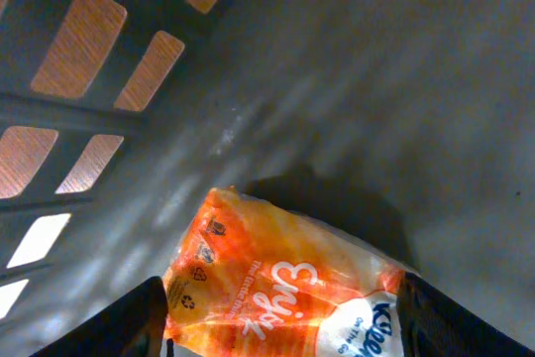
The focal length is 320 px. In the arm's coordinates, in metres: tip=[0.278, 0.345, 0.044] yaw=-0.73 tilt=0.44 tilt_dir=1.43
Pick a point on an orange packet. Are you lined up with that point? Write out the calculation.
Orange packet: pixel (281, 289)
Going straight down, the gripper lands at: (281, 292)
Gap right in the picture ≈ 0.001 m
Gap up in the picture ≈ 0.003 m
Picture right, in the arm's axes = (cos(yaw), sin(yaw)) = (cos(-0.73), sin(-0.73)) = (0.745, -0.667)
Picture up, in the arm's axes = (-sin(yaw), cos(yaw)) = (0.667, 0.745)
Move = gap right × picture right + gap up × picture up = 0.001 × (0.745, -0.667) + 0.003 × (0.667, 0.745) = (0.003, 0.002) m
New position = tip + move = (0.278, 0.345) + (0.003, 0.002) = (0.281, 0.347) m
Distance to move = √(0.003² + 0.002²) = 0.004 m
Lined up (within 0.02 m)? 0.004 < 0.02, so yes
